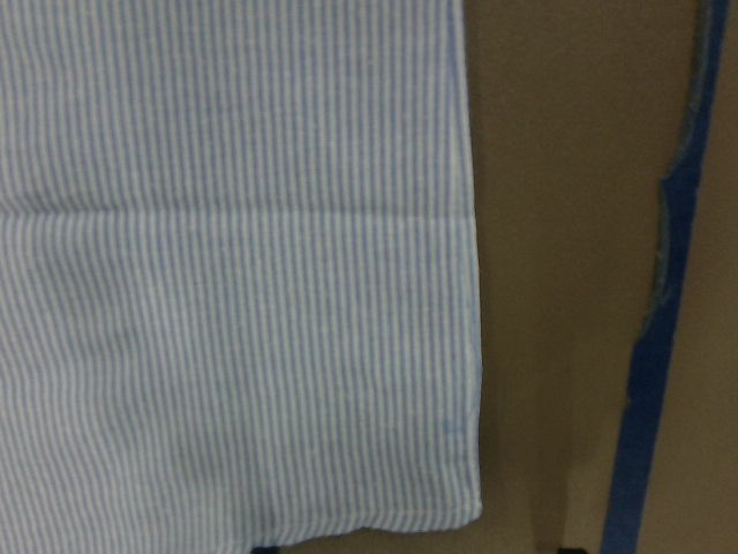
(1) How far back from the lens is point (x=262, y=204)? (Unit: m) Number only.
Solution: 0.13
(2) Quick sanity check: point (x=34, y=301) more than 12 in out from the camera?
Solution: No.
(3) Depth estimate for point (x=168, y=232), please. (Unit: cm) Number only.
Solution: 13
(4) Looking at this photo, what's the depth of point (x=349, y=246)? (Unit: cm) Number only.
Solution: 13
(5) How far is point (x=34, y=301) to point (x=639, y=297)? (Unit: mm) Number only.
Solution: 153
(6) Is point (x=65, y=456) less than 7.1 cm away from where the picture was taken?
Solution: No.
